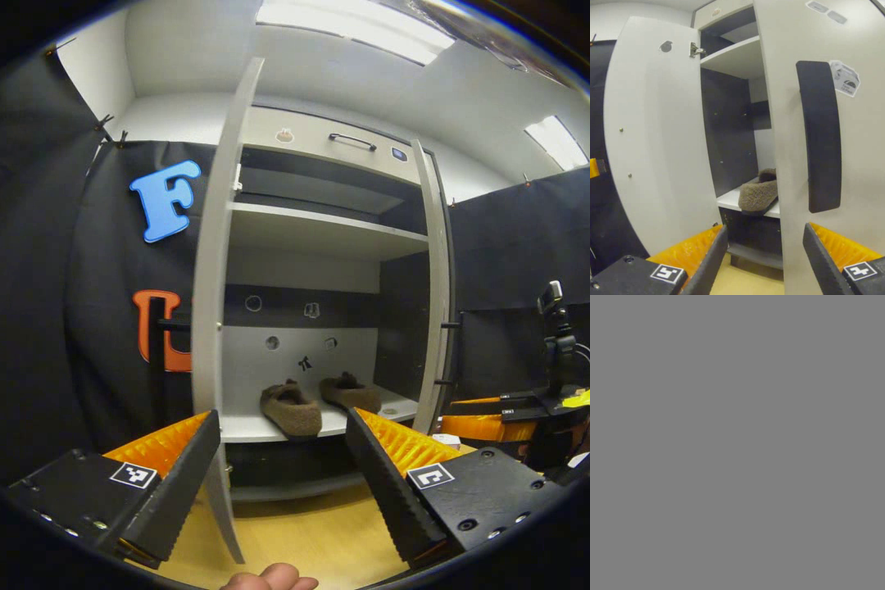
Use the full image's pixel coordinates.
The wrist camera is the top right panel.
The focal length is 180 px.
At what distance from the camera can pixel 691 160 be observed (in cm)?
41.8

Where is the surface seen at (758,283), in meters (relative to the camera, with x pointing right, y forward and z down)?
(0.044, 0.370, 0.458)

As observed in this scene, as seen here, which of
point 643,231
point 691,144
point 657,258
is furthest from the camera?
point 691,144

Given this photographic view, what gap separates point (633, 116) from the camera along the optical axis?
303 millimetres

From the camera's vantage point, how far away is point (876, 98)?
17.8 centimetres

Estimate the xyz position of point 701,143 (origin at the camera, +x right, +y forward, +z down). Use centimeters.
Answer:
(-9.3, 44.9, -1.3)

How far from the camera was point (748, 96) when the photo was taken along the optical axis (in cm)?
68.6

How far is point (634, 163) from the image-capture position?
30.1cm

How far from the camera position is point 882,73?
0.533 ft

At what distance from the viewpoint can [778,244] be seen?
443mm

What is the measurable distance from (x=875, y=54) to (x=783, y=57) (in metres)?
0.149

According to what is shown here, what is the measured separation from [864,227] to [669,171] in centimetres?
40.0

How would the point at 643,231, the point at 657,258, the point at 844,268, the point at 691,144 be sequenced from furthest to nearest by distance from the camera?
the point at 691,144 → the point at 643,231 → the point at 657,258 → the point at 844,268

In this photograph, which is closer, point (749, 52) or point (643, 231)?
point (643, 231)

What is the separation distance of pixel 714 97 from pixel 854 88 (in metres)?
0.412

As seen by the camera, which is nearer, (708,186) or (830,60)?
(830,60)

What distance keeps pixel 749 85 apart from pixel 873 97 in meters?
0.572

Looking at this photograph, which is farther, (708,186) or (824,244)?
(708,186)

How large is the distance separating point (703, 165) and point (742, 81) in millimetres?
421

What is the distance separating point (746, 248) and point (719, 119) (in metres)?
0.455

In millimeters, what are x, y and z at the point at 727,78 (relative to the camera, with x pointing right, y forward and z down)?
(-40, 587, -282)

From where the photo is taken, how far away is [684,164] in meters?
0.400

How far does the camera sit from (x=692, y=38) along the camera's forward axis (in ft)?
1.386
